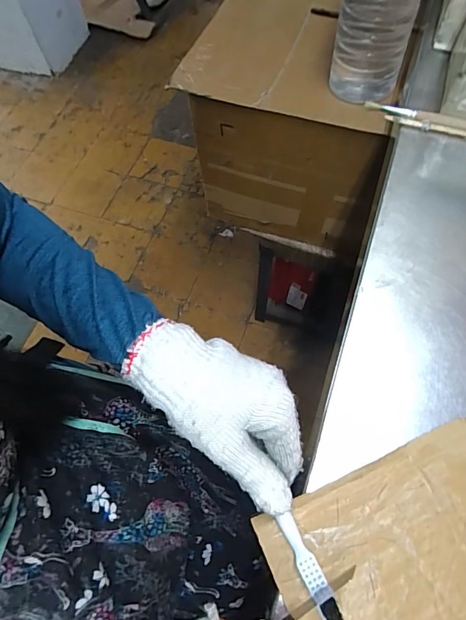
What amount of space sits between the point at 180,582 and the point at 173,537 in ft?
0.114

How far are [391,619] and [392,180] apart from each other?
1.177ft

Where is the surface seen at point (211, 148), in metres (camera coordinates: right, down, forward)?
(-0.038, -0.277, 0.691)

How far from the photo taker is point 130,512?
0.301 metres

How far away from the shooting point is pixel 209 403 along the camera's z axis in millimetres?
238

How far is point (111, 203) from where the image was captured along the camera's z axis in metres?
1.454

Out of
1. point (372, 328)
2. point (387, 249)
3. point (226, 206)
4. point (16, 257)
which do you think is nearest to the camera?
point (16, 257)

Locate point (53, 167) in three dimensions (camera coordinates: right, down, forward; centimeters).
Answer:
(-70.0, -55.3, 155.5)

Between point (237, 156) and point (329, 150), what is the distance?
6.46 inches

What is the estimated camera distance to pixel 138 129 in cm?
163.5

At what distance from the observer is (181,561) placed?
0.324m

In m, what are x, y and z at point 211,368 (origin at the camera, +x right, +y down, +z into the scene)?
(-0.014, 0.037, 0.249)

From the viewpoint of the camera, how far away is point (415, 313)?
13.12 inches

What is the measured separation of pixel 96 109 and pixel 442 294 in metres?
1.671

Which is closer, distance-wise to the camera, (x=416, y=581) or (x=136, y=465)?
(x=416, y=581)

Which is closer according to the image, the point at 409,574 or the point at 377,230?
the point at 409,574

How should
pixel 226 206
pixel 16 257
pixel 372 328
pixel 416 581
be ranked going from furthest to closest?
1. pixel 226 206
2. pixel 372 328
3. pixel 16 257
4. pixel 416 581

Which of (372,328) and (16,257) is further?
(372,328)

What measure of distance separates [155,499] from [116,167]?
1.449 metres

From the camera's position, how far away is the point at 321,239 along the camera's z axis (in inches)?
31.17

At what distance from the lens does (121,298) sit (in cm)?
27.9

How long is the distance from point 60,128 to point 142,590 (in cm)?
178.0

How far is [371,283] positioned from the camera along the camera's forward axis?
34.5cm
